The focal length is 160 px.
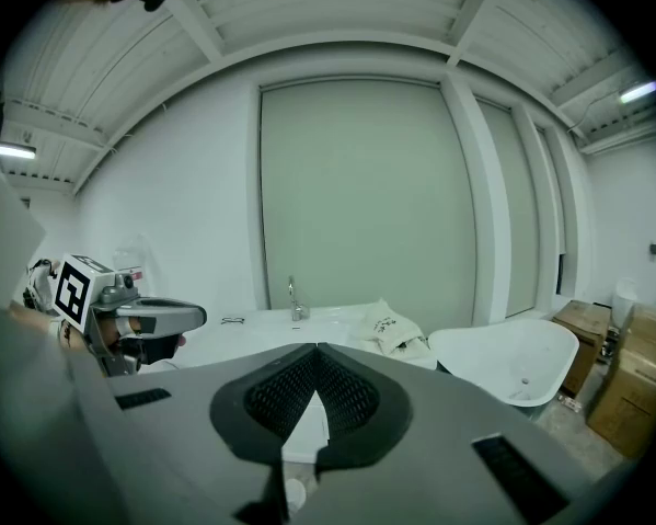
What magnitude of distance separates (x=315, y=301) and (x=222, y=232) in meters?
0.737

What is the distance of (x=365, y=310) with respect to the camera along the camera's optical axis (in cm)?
90.6

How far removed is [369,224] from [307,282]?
0.552m

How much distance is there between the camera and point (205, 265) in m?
0.910

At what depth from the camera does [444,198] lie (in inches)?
39.79

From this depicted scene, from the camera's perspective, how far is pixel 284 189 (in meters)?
1.027

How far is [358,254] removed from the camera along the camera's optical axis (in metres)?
1.048

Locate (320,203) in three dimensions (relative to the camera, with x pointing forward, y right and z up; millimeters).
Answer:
(1030, -48, 382)

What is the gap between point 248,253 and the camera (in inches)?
35.60

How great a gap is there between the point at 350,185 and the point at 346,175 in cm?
7.4

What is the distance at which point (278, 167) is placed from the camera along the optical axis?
1.016 metres

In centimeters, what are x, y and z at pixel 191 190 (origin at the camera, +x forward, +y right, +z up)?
(87.0, -92.7, 49.7)

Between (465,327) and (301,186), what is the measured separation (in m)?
1.644

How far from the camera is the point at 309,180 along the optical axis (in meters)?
1.020

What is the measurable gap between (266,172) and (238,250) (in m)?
0.577

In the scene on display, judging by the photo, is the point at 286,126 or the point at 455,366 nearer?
the point at 455,366

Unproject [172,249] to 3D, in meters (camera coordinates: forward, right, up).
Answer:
(0.908, -1.109, 0.096)

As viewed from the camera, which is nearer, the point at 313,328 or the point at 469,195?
the point at 313,328

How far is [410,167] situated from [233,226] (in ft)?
4.018

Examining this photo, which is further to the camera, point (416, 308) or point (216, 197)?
point (416, 308)

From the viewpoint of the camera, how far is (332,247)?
1.048 metres
